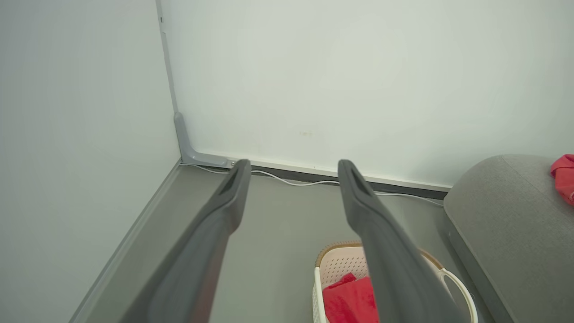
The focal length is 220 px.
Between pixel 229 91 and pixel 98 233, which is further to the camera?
pixel 229 91

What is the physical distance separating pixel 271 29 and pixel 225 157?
0.409 metres

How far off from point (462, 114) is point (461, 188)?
21.6 centimetres

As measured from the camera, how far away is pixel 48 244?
290 mm

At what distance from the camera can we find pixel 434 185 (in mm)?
759

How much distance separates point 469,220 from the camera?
0.529m

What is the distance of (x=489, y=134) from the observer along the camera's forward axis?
64.7cm

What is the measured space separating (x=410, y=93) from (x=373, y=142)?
17.3cm

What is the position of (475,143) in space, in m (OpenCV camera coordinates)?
(0.596, -0.037, 0.667)

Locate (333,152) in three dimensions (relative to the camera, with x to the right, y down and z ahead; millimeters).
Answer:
(155, -11, 713)

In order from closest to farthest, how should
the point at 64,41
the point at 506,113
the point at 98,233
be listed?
the point at 64,41 → the point at 98,233 → the point at 506,113

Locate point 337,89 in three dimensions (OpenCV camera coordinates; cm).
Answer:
(14.1, -18.0, 59.4)

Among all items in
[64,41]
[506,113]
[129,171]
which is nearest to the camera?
[64,41]

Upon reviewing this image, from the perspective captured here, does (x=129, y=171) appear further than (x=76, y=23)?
Yes

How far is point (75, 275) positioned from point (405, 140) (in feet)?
2.724

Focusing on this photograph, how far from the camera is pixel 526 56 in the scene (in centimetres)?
51.4

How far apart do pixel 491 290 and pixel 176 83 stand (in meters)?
0.908

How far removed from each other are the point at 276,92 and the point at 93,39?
1.292 ft

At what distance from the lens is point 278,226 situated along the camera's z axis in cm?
61.4

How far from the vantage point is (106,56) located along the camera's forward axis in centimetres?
35.7

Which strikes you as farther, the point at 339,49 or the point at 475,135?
the point at 475,135

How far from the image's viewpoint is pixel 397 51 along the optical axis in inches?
20.92

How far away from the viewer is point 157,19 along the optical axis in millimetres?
479
